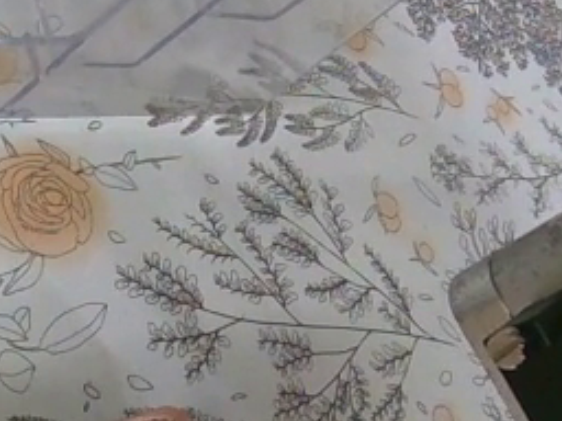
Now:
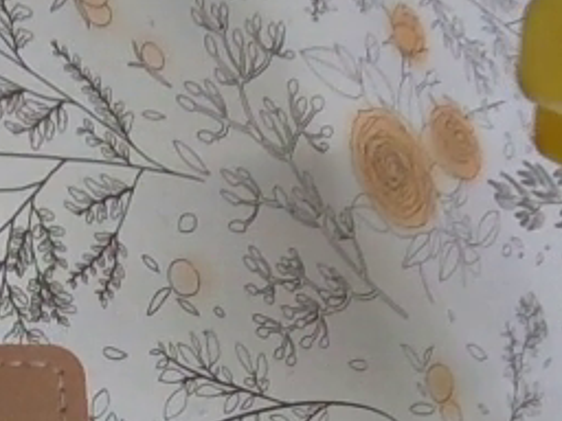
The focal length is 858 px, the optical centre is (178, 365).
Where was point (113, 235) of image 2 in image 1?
[398, 386]
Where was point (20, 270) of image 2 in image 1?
[343, 410]
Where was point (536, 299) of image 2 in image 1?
out of view
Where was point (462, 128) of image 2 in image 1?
out of view
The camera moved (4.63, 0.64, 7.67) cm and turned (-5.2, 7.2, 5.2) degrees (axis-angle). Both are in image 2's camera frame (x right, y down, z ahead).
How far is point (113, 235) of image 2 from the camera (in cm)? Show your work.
In image 1: (398, 386)
Lens distortion: small
With the camera's turn undone = (398, 386) rotated by (5.2, -7.2, -5.2) degrees = (284, 294)
Shift in x = 284 − 113 = 171 px
Pixels from centre = 284 − 178 = 106 px
Depth = (focal length × move right − pixels from centre × move ahead) ÷ shift = (858 × 4.63 − 106 × 7.67) ÷ 171 = (3972.54 − 813.02) ÷ 171 = 3159.52 ÷ 171 = 18.5 cm
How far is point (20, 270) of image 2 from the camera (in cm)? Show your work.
In image 1: (343, 410)
Lens distortion: small
With the camera's turn undone = (343, 410) rotated by (5.2, -7.2, -5.2) degrees = (233, 322)
Shift in x = 233 − 20 = 213 px
Pixels from centre = 233 − 178 = 55 px
Depth = (focal length × move right − pixels from centre × move ahead) ÷ shift = (858 × 4.63 − 55 × 7.67) ÷ 213 = (3972.54 − 421.85) ÷ 213 = 3550.69 ÷ 213 = 16.7 cm
